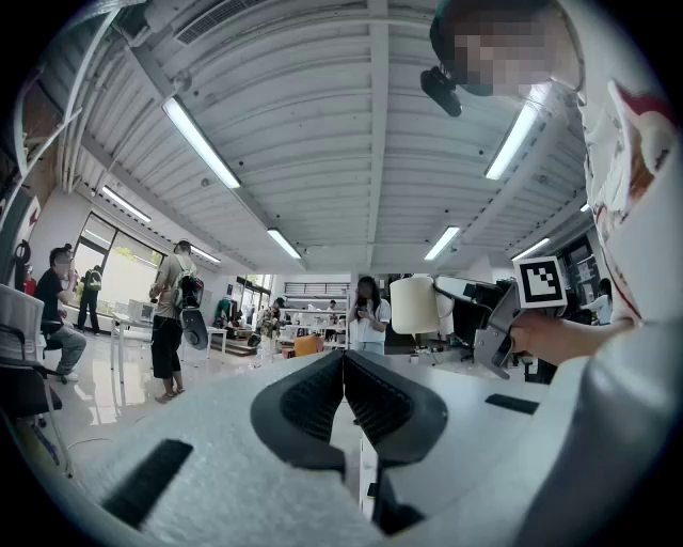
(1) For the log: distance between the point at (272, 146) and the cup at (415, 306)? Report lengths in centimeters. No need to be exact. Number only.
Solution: 218
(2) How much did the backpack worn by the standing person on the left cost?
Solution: Can't tell from the photo.
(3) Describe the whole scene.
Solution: This is a wide fisheye view of a bright indoor room with a white ridged ceiling, long strip lights and a shiny floor. Several people are standing or sitting around, with tables and shelves in the background. Black gripper jaws are in the foreground, and a person on the right holds a device near a pale cylindrical object.
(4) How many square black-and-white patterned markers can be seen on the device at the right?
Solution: There is one.
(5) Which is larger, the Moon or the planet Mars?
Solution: Mars.
